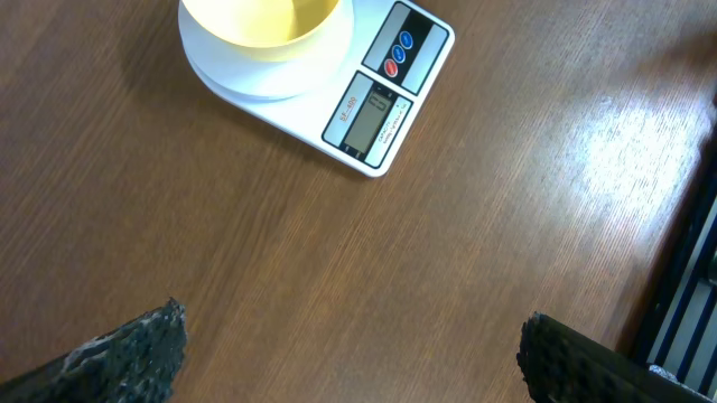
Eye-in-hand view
(1) Find the gripper displacement, left-right and up-down in the camera view, that aligns it with the scale at [342, 95]. In millimeters, please. Just the number. Use signs: + is right and down.
Solution: -14, -18
(2) How far laterally do the gripper fingers have to travel to be aligned with the display at [376, 106]? In millimeters, please. Just the number. Use signs: + is right.
Solution: +15
(3) Does the end effector need a leftward or rightward shift to align with the yellow scoop at [272, 27]?
Solution: left
(4) Question for the scene: gripper goes 600mm ahead in its facing direction — is the scale at [342, 95] still beyond it? Write 1 for yes and 0 for no.
Solution: 0
(5) Which vertical adjustment, up or down in the camera picture, aims the jaws straight at the yellow scoop at [272, 27]?
Solution: up
